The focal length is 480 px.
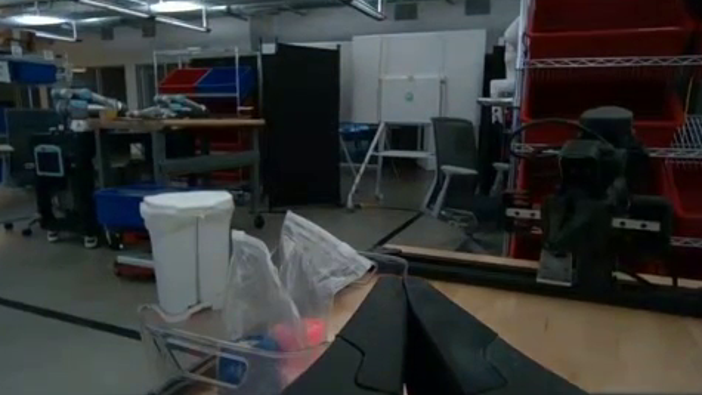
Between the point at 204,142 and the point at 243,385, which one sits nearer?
the point at 243,385

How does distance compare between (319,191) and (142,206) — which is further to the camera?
(319,191)

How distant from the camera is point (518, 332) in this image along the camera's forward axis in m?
0.595

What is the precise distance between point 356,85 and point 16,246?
3511 millimetres

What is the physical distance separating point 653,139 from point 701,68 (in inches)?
10.98

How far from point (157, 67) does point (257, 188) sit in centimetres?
239.3

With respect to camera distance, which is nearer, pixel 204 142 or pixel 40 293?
pixel 40 293

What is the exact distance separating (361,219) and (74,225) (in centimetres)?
241.8

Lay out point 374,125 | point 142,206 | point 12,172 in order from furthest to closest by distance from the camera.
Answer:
point 374,125 → point 12,172 → point 142,206

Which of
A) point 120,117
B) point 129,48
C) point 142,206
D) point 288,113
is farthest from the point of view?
point 129,48

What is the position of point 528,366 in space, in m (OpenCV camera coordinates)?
(0.024, 0.023, 0.064)

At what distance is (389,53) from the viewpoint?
16.928 ft

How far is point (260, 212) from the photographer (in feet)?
15.667

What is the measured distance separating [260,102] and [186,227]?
262.9 cm

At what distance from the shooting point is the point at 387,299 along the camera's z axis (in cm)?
9.0

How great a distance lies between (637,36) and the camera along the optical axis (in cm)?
170.7

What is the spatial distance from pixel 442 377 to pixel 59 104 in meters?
4.236

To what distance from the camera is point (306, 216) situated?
475.8 centimetres

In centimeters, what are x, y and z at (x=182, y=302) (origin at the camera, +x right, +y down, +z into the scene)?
(-89.3, 55.8, 252.8)

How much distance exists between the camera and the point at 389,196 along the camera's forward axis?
212.88 inches

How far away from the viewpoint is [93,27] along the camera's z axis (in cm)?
591.0

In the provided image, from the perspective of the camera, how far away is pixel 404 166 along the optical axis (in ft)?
18.441

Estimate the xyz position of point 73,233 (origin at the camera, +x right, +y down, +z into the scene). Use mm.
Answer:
(-2244, 289, 3867)
